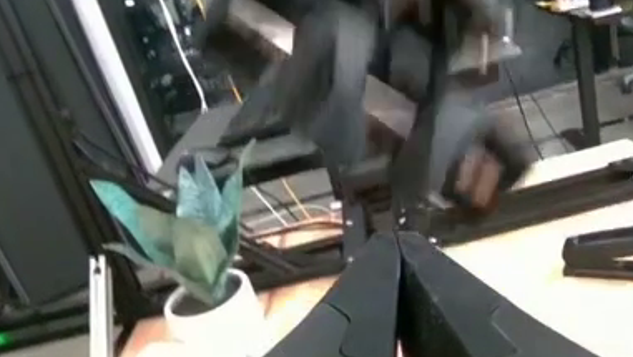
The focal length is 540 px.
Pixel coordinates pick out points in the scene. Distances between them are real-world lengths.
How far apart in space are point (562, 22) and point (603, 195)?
3.07 metres

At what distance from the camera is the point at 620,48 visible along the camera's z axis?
3.42 metres

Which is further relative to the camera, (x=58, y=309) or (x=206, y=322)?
(x=58, y=309)

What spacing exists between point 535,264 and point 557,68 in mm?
3214

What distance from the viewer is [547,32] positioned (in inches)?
130.73

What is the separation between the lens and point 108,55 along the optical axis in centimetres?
345.9

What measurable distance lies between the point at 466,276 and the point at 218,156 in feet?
3.39

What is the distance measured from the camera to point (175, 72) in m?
3.65

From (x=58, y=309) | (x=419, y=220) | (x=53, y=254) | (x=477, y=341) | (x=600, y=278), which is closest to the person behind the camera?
(x=477, y=341)

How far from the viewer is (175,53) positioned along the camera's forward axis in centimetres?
361.2

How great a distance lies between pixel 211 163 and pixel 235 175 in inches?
19.20

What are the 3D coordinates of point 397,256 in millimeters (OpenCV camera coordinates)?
(14, 13, 91)

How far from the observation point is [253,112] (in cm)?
129.3

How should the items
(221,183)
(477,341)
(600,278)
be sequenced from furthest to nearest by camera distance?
(221,183) → (600,278) → (477,341)

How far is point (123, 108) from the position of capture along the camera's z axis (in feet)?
11.54

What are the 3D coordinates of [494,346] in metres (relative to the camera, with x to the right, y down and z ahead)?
(0.021, 0.019, 0.061)

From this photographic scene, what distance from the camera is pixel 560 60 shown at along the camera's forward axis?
3.39 metres

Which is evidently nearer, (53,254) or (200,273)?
(200,273)

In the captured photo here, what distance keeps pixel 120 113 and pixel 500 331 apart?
144.22 inches

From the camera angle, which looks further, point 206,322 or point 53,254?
point 53,254

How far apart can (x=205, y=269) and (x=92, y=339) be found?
218 mm

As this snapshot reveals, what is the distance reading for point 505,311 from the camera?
0.07m

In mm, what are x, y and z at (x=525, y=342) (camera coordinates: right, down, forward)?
(24, 19, 62)
